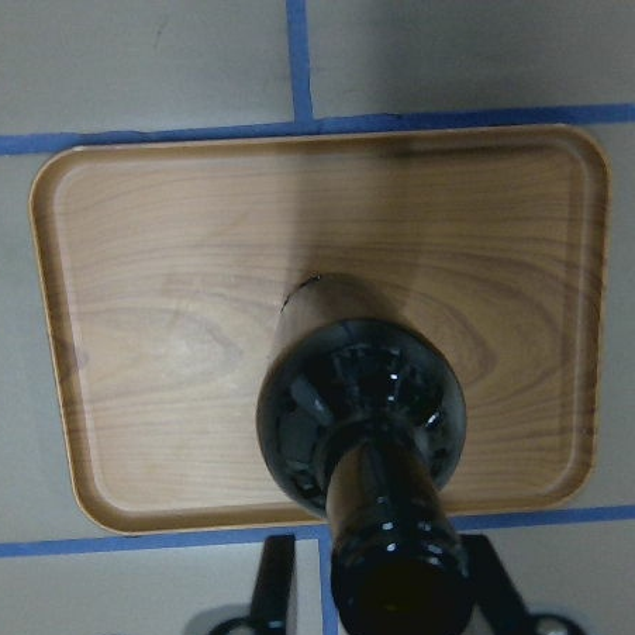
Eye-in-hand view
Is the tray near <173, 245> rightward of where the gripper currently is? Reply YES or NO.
NO.
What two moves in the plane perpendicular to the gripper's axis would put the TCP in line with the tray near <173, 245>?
0.094 m left / 0.088 m up.
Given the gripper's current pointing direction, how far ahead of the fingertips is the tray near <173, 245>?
0.205 m.
